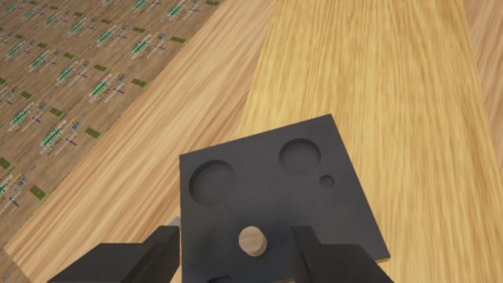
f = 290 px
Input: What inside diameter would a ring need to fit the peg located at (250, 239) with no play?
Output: approx. 2.1 cm
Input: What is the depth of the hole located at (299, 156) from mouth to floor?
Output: approx. 1.1 cm
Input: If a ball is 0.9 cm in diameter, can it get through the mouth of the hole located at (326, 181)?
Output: yes
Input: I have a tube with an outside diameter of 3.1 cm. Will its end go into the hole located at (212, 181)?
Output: yes
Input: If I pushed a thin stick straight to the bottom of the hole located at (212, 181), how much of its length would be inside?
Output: approx. 1.1 cm
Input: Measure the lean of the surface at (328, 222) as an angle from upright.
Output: approx. 90 degrees
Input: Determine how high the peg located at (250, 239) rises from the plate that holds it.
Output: approx. 1.6 cm
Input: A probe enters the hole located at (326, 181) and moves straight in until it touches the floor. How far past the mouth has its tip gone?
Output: approx. 0.6 cm
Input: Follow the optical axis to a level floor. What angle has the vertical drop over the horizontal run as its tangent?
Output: approx. 55 degrees
